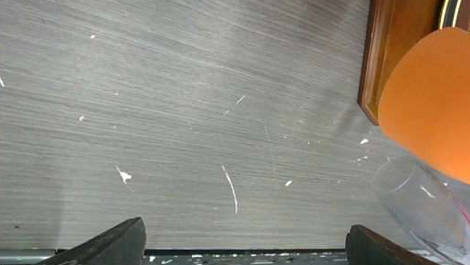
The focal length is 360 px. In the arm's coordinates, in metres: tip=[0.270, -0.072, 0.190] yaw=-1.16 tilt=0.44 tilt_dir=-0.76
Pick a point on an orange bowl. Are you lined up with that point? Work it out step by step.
Orange bowl: pixel (467, 112)
Where the gripper would land: (155, 65)
Offset right in the picture: about 0.136 m
Offset up in the picture: about 0.018 m, ignoring height (the point only appears below the landing spot because of the viewpoint)
Picture right, in the arm's axes = (cos(yaw), sin(yaw)) = (cos(-1.16), sin(-1.16)) = (0.399, -0.917)
Picture up, in the arm's axes = (-sin(yaw), cos(yaw)) = (0.917, 0.399)
Move = offset right * picture right + offset up * picture up = 0.136 * (0.399, -0.917) + 0.018 * (0.917, 0.399) = (0.071, -0.118) m
Goal = tip + move = (0.270, -0.072) + (0.071, -0.118) = (0.341, -0.190) m
Length of the move = sqrt(0.071^2 + (-0.118)^2) = 0.138 m
Lined up (within 0.02 m)? 0.138 >= 0.02, so no
